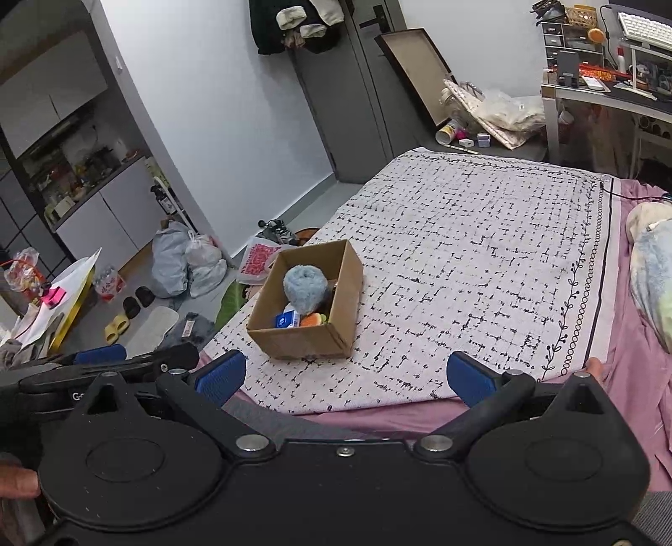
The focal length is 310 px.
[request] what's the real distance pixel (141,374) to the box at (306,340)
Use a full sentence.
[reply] In the real scene, pixel (141,374) and the box at (306,340) are separated by 0.33 m, point to point.
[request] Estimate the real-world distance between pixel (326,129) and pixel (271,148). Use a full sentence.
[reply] Pixel (271,148) lies at a distance from pixel (326,129) of about 0.39 m.
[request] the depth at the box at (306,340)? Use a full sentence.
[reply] From the look of it, the box at (306,340) is 0.46 m from the camera.
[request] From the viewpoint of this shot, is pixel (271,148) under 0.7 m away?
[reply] no
